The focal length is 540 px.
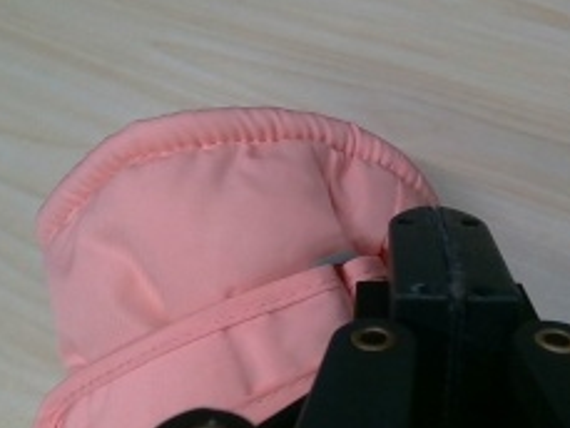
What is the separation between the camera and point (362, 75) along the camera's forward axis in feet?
0.599

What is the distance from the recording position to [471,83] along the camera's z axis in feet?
0.558

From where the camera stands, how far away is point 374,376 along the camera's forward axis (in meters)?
0.065

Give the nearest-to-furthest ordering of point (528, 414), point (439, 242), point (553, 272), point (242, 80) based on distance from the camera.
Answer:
1. point (528, 414)
2. point (439, 242)
3. point (553, 272)
4. point (242, 80)

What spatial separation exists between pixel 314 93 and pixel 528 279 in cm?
9.3

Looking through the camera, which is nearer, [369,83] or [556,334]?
[556,334]

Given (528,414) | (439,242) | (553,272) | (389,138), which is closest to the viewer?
(528,414)

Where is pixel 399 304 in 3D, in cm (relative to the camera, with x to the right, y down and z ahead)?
(1.7, 1.3, 7.8)

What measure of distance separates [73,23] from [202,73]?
0.065 m

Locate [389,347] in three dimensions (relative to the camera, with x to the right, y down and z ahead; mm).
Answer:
(14, 18, 71)

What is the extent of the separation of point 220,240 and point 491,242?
0.054 m

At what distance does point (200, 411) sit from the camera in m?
0.065

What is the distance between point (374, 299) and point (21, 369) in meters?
0.119

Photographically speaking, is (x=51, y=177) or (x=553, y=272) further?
(x=51, y=177)

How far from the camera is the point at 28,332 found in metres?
0.170

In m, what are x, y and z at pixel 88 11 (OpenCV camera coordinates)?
(-0.076, -0.081, 0.231)

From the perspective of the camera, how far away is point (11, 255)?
185 mm

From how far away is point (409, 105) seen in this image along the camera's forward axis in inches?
6.78

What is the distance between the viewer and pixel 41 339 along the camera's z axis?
6.62 inches

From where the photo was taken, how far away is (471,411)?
0.078m

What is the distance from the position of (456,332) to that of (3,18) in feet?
0.771

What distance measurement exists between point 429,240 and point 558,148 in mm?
86

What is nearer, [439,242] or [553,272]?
[439,242]
